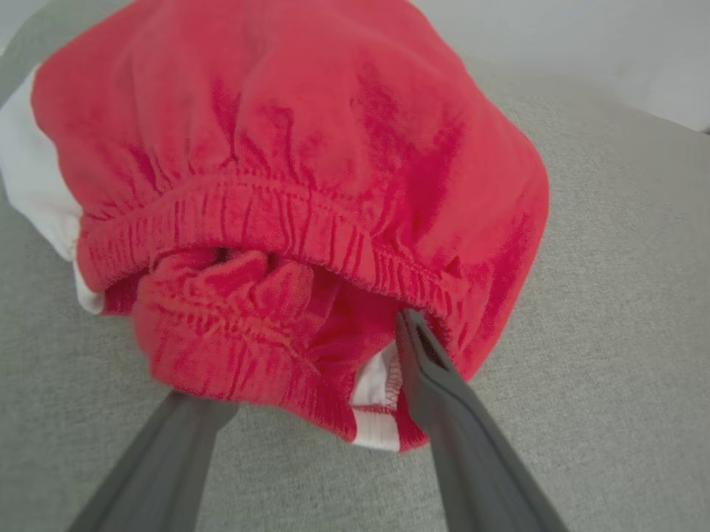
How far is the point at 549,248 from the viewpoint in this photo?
0.200 m

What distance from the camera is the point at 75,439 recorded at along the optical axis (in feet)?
0.382

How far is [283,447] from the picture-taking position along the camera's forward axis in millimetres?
127

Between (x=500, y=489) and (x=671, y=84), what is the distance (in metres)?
0.838

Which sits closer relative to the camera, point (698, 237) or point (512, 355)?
point (512, 355)

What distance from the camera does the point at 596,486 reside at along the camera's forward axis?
15.1 centimetres

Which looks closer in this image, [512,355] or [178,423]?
[178,423]

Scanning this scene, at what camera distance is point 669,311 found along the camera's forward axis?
0.695 feet

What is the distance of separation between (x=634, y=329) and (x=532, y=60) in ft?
1.701

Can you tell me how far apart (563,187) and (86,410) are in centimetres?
26.5

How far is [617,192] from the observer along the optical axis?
0.245m

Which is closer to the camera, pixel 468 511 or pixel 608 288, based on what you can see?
pixel 468 511

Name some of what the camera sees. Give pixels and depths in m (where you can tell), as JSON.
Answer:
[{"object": "shorts", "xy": [271, 148]}, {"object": "seat", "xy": [634, 333], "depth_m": 0.194}]

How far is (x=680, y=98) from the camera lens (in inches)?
26.06

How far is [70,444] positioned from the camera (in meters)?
0.114

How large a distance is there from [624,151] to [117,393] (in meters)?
0.348

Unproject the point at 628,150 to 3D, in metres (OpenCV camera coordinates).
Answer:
(0.199, -0.084, 0.279)

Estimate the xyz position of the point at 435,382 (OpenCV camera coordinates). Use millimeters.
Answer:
(18, 26, 81)
